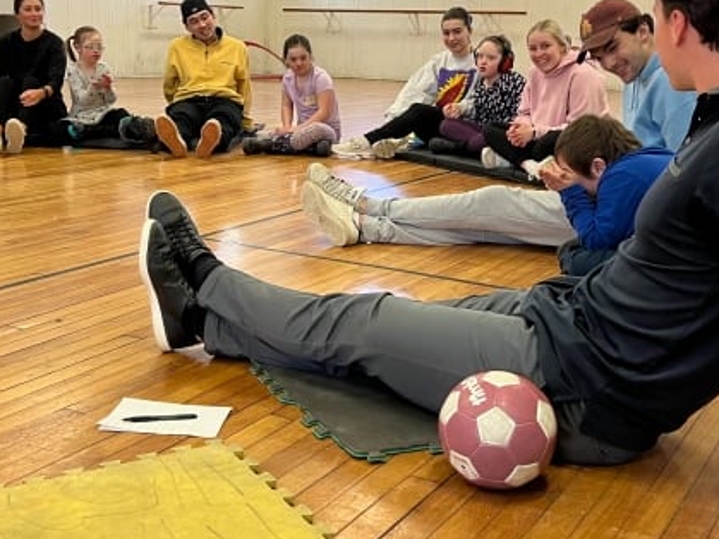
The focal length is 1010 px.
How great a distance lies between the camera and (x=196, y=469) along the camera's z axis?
2016mm

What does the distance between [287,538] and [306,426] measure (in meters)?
0.54

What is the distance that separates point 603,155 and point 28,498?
1.95 metres

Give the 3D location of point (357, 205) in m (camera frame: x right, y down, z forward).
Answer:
(-0.01, -0.28, 4.41)

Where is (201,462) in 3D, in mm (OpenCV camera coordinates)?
(-324, 396, 2050)

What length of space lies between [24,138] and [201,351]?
15.7 ft

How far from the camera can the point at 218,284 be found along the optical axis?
8.54 feet

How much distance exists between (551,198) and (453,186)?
183 cm

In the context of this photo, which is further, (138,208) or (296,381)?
(138,208)

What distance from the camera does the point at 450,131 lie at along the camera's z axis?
6821 millimetres

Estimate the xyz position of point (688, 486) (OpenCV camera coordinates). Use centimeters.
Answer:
(68, 45, 209)

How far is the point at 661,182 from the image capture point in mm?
1791

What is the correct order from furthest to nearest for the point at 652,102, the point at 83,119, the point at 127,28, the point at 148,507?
the point at 127,28
the point at 83,119
the point at 652,102
the point at 148,507

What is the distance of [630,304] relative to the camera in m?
1.89

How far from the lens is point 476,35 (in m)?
16.4

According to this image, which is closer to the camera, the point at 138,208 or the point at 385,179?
the point at 138,208

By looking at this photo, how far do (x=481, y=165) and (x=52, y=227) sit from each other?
2931 millimetres

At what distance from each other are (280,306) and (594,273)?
0.78 metres

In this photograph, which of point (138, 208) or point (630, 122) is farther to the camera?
point (138, 208)

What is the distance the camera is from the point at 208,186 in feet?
18.5

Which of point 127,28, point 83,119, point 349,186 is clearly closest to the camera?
point 349,186

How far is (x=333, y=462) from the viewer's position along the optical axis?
213 cm

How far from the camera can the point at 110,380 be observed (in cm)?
257
